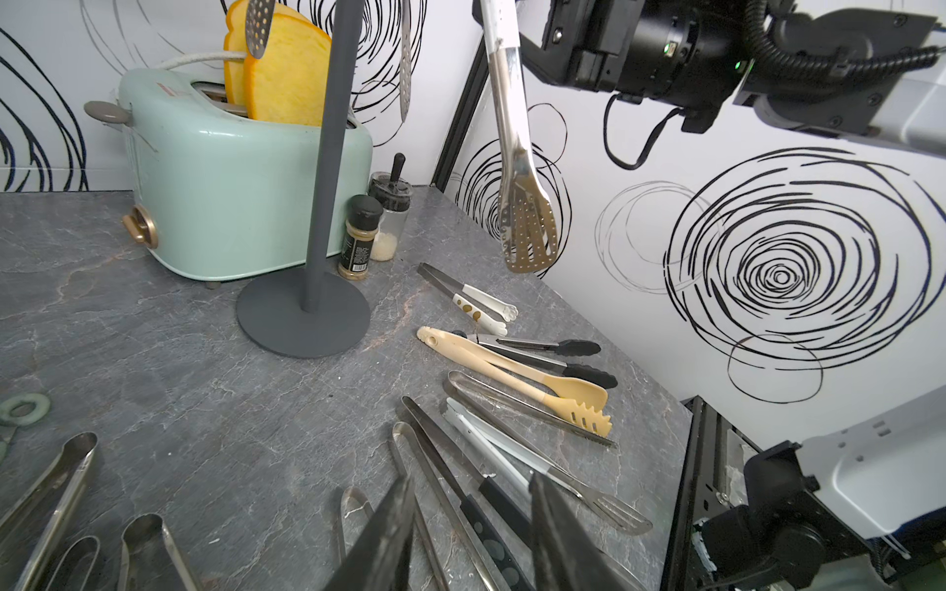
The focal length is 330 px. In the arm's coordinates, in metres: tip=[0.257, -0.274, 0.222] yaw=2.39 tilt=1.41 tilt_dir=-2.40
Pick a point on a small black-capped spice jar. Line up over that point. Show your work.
Small black-capped spice jar: at (360, 237)
Spot straight below the gripper: below the image
Error right in the image ≈ -0.084 m
Error up in the image ≈ 0.334 m
Image right, in the arm's axes = (cos(yaw), sin(yaw)) = (cos(2.39), sin(2.39)) = (-0.731, 0.683)
Image up, in the arm's axes = (-sin(yaw), cos(yaw)) = (-0.683, -0.731)
Move = error right × image right + error up × image up = -0.084 × (-0.731, 0.683) + 0.334 × (-0.683, -0.731) = (-0.167, -0.302) m
Target = tip + move = (0.257, -0.274) + (-0.167, -0.302) = (0.090, -0.576) m
Distance to move = √((-0.167)² + (-0.302)²) = 0.345 m
Lined up before the move (within 0.02 m)? 0.345 ≥ 0.02, so no
